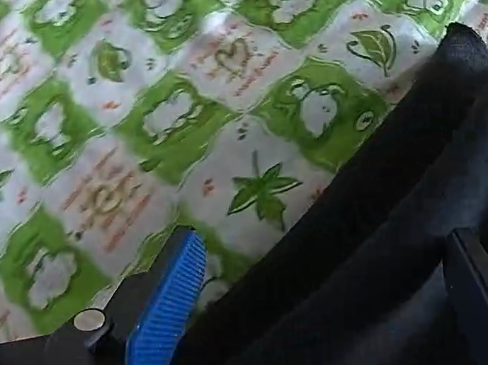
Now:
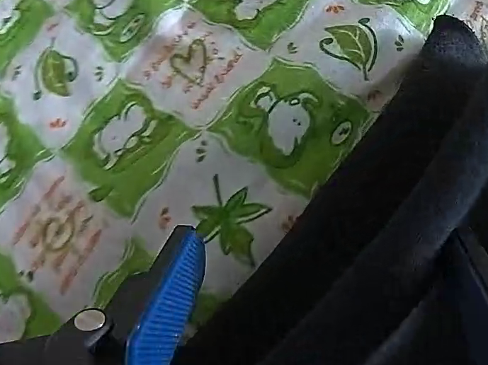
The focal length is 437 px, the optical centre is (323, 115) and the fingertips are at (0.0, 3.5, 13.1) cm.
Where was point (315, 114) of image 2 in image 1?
[342, 103]
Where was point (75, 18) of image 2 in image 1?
[128, 16]
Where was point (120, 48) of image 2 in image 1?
[169, 43]
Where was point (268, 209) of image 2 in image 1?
[299, 182]
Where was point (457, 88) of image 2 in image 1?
[465, 90]
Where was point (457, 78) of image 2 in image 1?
[465, 81]
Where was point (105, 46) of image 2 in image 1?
[156, 41]
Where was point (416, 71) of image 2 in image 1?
[429, 71]
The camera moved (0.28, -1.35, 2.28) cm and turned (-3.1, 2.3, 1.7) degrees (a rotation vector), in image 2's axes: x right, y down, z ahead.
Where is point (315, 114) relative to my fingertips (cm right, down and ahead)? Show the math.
In image 1: (342, 103)
Lens distortion: small
With the camera's turn undone = (342, 103) rotated by (3.1, -2.3, -1.7) degrees = (324, 79)
Disparity in y = 79 - 114 = -35 px
Pixels from centre = 79 - 115 = -36 px
Depth = (focal length * move down - pixels from centre * move ahead) / disparity = (437 * (-1.35) - (-36) * 2.28) / (-35) = (-589.95 - (-82.08)) / (-35) = -507.87 / (-35) = 14.5 cm
Right of the camera = (x - centre x) * depth / focal length = (315 - 323) * 14.5 / 437 = -0.3 cm
Down from the camera = (y - centre y) * depth / focal length = (114 - 115) * 14.5 / 437 = 0.0 cm
Offset = (right, down, depth) - fingertips = (-0.3, 0.0, 14.5) - (0.0, 3.5, 13.1) = (-0.3, -3.5, 1.4) cm
Between the fingers? no
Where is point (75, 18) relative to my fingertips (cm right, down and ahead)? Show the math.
In image 1: (128, 16)
Lens distortion: too large to triangulate
Depth by eye ≈ 15.2 cm
Right of the camera ≈ -10.0 cm
Down from the camera ≈ -3.9 cm
Offset = (right, down, depth) - fingertips = (-10.0, -3.9, 15.2) - (0.0, 3.5, 13.1) = (-10.0, -7.4, 2.1) cm
Between the fingers? no
